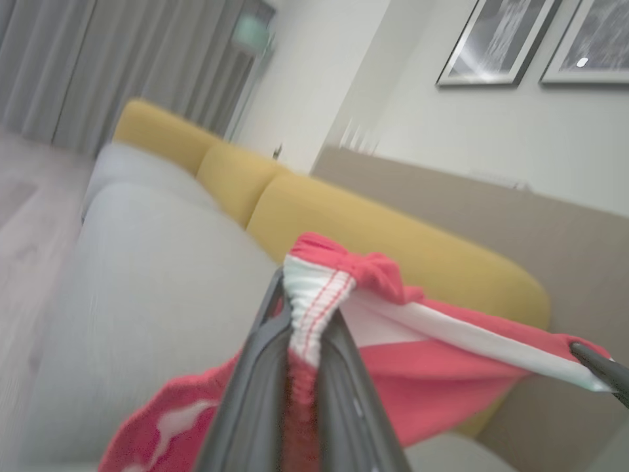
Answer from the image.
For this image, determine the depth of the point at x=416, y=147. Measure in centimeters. about 162.4 centimeters
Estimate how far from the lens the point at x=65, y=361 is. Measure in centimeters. about 37.1 centimeters
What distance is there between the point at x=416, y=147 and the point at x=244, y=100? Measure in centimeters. about 212.5 centimeters
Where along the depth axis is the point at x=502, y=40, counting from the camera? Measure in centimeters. about 139.7 centimeters
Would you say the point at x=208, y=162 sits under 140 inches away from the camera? yes
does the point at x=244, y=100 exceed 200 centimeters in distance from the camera yes
